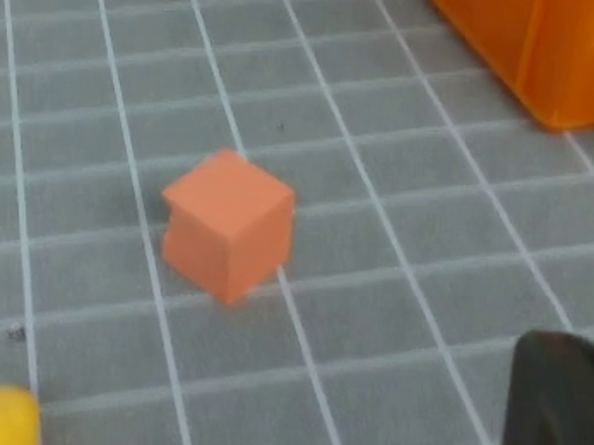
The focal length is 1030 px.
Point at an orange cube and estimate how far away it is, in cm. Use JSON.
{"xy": [231, 213], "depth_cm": 38.1}
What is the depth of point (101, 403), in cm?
36.1
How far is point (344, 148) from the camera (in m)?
0.467
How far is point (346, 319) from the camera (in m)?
0.391
